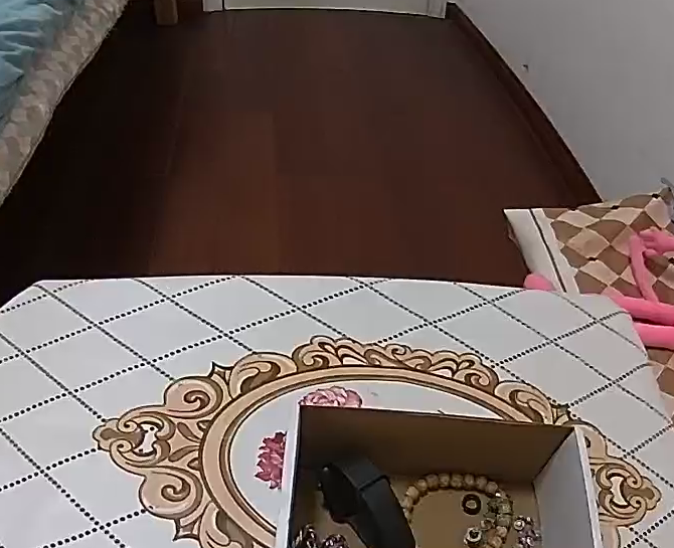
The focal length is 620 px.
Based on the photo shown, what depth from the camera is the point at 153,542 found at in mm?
343

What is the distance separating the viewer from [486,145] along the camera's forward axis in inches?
64.66

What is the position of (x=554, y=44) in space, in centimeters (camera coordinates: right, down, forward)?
(60.3, -65.0, 154.1)

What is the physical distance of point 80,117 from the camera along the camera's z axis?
1626 millimetres

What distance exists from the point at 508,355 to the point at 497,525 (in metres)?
0.153

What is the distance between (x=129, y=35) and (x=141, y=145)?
0.865 metres

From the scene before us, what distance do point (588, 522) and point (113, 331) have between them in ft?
1.215

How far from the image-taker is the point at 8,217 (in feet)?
4.193

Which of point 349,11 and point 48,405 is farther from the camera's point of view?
point 349,11

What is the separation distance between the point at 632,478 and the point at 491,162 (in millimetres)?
1258

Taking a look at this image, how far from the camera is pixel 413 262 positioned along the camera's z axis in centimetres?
125.1

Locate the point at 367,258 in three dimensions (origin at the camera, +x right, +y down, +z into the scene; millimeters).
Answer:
(62, -31, 1246)

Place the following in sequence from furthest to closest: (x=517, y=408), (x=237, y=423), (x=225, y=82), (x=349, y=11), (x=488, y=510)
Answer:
1. (x=349, y=11)
2. (x=225, y=82)
3. (x=517, y=408)
4. (x=237, y=423)
5. (x=488, y=510)

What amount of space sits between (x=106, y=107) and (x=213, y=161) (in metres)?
0.465

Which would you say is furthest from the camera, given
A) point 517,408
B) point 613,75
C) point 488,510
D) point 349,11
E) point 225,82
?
point 349,11

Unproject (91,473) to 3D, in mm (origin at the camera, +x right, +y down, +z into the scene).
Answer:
(-164, 130, 373)

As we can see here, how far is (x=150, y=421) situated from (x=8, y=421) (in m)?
0.109

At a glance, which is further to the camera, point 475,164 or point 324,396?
point 475,164

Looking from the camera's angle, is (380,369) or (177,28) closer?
(380,369)

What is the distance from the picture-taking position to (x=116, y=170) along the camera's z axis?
1.422 m

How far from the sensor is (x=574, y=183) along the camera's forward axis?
4.863ft

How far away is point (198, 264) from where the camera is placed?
1.193 m

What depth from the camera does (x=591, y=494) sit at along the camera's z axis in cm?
32.1
